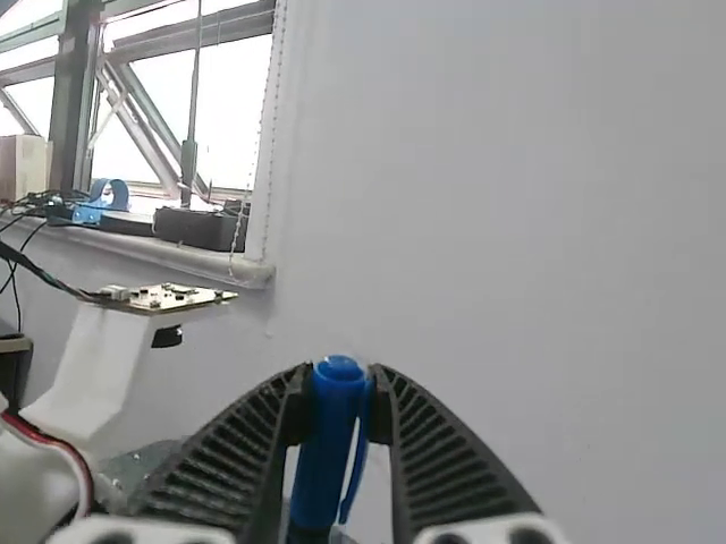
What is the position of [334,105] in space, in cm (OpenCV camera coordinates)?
(-4.6, -19.3, 59.4)

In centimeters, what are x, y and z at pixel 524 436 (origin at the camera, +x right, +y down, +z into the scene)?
(13.5, 14.8, 46.0)

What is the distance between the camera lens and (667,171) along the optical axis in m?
0.40

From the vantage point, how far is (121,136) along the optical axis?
3.844 feet

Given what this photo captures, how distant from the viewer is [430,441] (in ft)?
0.32

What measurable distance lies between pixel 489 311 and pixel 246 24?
27.24 inches

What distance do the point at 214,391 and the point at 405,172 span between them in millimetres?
404

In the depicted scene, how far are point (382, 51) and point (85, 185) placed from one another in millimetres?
946

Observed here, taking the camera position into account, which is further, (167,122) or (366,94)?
(167,122)

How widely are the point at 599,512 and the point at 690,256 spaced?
21.9 cm

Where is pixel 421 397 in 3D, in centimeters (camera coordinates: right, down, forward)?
(1.0, 2.7, 11.2)

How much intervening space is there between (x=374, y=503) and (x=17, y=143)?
43.97 inches

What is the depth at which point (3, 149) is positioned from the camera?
1.15 m

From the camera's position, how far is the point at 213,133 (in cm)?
93.8

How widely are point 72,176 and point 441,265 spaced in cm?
106.6

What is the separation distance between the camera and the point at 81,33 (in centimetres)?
118.9

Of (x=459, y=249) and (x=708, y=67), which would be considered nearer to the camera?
(x=708, y=67)

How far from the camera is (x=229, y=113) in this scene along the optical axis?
91.3cm

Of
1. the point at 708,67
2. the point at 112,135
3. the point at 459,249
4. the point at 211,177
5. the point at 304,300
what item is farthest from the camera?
the point at 112,135

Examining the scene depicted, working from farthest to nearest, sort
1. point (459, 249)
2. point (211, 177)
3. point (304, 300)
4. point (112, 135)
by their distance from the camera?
point (112, 135) > point (211, 177) > point (304, 300) > point (459, 249)

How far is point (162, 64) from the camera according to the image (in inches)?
41.98

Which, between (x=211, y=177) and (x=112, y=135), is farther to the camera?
(x=112, y=135)

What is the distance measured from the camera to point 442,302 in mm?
509
